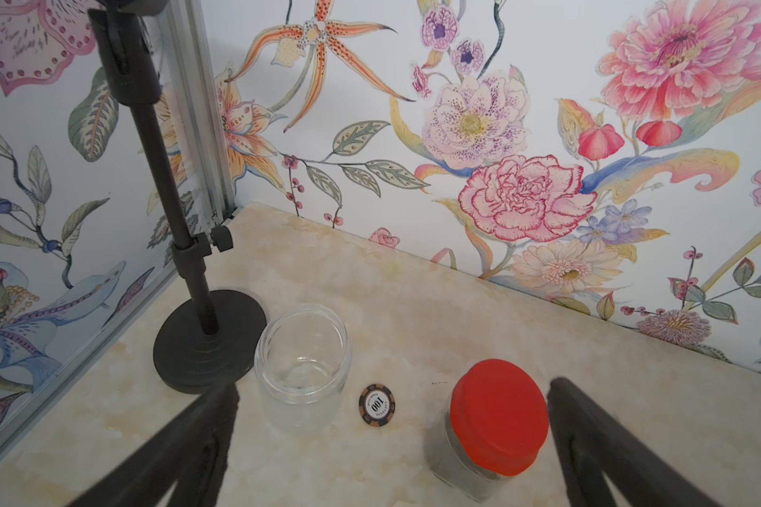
How far into the scene is the round poker chip at 377,401, counting from the camera?
(a) 0.347 m
(b) 0.583 m
(c) 0.206 m
(d) 0.981 m
Answer:
a
How wide is the round poker chip at 377,401, so I know how far to open the claw?
(a) 0.076 m
(b) 0.020 m
(c) 0.146 m
(d) 0.039 m
Answer:
d
Tell me how far into the scene the red cap at 500,412 sits, measured from the camera.
(a) 0.348 m
(b) 0.230 m
Answer:
b
